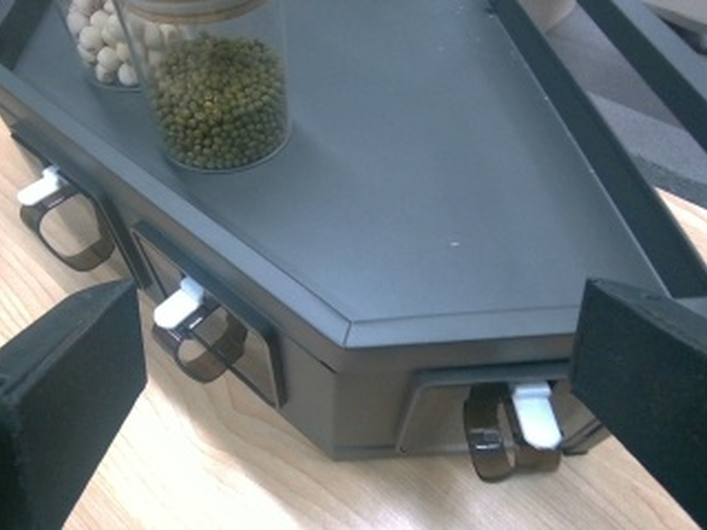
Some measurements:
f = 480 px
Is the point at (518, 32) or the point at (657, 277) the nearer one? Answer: The point at (657, 277).
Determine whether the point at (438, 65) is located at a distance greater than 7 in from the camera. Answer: Yep.
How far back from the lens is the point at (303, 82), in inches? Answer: 10 in.
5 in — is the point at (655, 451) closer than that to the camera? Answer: Yep.
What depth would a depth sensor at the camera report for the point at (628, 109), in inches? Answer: 58 in.
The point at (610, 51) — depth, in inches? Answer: 65 in.
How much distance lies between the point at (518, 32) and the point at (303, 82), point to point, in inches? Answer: 5 in.
